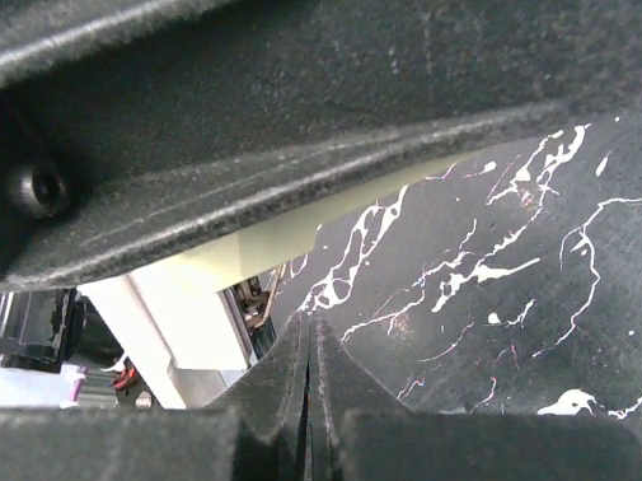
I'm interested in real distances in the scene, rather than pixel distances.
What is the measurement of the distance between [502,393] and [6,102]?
0.25 metres

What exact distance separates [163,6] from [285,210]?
0.079 ft

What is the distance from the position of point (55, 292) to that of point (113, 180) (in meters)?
0.38

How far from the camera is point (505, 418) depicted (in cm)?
3.3

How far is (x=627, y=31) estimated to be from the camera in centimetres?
4.8

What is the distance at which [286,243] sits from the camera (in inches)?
3.71

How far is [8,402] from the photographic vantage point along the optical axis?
23.60 inches

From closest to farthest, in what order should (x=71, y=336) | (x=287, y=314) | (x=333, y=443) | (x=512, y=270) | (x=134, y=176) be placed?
(x=333, y=443), (x=134, y=176), (x=512, y=270), (x=287, y=314), (x=71, y=336)

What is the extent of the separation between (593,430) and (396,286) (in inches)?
11.04

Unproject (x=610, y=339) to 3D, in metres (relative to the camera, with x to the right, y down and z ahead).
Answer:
(0.135, 0.046, 0.231)

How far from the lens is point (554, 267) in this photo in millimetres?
256

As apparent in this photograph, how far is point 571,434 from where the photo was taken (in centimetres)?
3.2

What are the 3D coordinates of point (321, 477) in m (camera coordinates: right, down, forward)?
(0.000, 0.023, 0.047)

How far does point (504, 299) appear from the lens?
0.876 feet

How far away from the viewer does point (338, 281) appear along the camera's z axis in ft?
1.11

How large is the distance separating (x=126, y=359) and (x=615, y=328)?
0.39 m

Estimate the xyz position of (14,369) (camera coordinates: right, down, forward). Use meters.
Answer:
(-0.232, 0.098, 0.368)

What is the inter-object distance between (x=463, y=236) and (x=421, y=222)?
31mm

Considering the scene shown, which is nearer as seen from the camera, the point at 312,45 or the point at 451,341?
the point at 312,45

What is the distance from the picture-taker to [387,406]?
79 millimetres

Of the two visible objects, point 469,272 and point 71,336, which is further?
point 71,336

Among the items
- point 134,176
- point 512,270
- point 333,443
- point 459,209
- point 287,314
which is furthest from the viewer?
point 287,314

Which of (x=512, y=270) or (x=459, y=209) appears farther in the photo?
(x=459, y=209)
